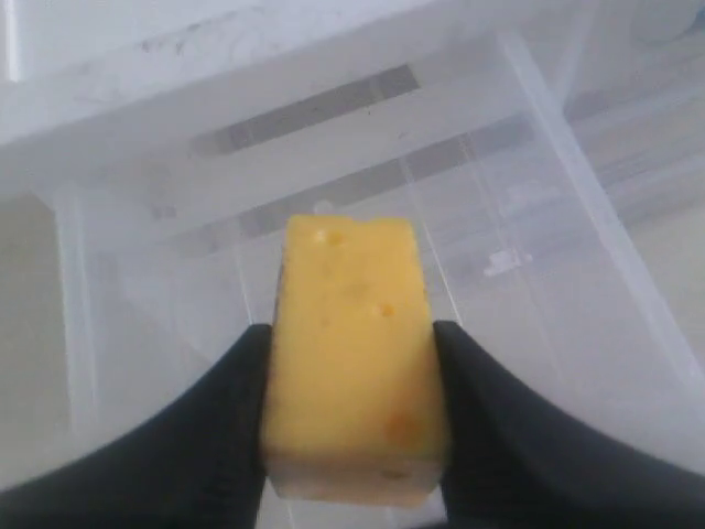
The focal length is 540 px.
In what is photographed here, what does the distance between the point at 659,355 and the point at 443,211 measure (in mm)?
169

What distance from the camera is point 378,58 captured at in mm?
149

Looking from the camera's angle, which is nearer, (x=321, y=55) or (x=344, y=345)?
(x=344, y=345)

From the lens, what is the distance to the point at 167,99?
0.14 meters

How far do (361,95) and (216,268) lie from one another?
0.376 feet

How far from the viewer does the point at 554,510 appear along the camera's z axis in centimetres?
5.2

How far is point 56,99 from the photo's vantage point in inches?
5.49

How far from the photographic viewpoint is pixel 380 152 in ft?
0.71

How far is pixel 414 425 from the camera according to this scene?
0.251 feet

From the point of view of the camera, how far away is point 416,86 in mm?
190

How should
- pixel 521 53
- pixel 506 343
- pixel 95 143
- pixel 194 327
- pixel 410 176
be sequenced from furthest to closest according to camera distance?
pixel 506 343 > pixel 194 327 > pixel 410 176 > pixel 521 53 > pixel 95 143

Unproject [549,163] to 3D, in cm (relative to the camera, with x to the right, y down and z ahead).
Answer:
(9.4, -3.6, 25.7)

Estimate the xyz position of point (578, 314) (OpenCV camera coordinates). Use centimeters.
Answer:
(14.3, 4.7, 34.3)

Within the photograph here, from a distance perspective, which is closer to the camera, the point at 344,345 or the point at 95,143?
the point at 344,345

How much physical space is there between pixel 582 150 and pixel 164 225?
191 millimetres

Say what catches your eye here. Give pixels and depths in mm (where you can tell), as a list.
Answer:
- sponge [353,353]: 104 mm
- open clear drawer [529,220]

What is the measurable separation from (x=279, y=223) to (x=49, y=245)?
0.27m

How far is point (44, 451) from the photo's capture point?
342mm
